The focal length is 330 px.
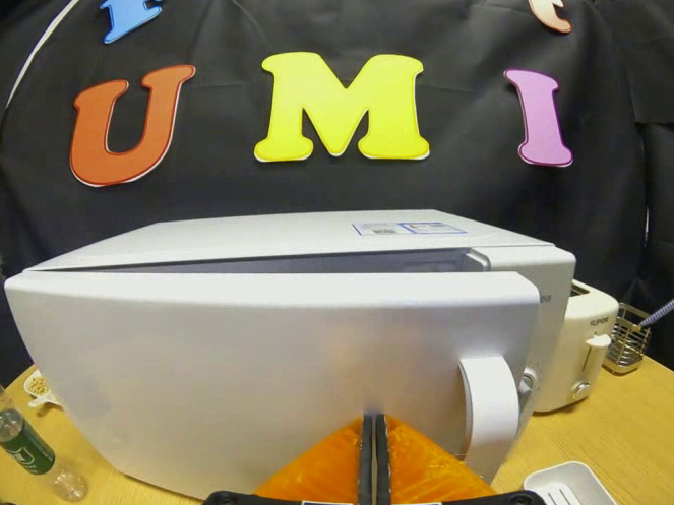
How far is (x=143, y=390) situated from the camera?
0.134 m

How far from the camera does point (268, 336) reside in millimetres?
127

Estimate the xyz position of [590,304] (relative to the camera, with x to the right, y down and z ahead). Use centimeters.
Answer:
(27.1, 5.9, 26.8)

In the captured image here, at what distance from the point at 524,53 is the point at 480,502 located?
3.064 ft

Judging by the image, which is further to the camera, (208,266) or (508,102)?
(508,102)

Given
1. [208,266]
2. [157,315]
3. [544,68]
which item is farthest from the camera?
[544,68]

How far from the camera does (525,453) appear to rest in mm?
237

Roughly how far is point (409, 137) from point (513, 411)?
63.8 cm

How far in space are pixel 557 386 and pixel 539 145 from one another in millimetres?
616

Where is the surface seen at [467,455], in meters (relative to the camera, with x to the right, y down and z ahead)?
(0.054, 0.102, 0.108)

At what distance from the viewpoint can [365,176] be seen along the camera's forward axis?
2.101 feet

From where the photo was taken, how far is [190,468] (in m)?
0.147

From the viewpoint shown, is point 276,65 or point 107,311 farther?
point 276,65

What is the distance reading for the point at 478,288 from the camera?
0.129 meters

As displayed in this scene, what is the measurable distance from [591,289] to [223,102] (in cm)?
73.3

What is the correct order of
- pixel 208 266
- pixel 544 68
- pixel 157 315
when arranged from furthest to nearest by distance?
pixel 544 68 > pixel 208 266 > pixel 157 315

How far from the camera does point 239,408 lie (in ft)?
0.440

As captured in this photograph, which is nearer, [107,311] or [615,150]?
[107,311]

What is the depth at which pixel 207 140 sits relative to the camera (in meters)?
0.585

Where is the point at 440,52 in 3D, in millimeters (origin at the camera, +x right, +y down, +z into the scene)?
(221, -553, 609)

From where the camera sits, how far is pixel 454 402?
13.2 cm

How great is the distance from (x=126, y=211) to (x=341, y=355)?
0.642 meters

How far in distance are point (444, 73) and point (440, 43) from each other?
0.111 m
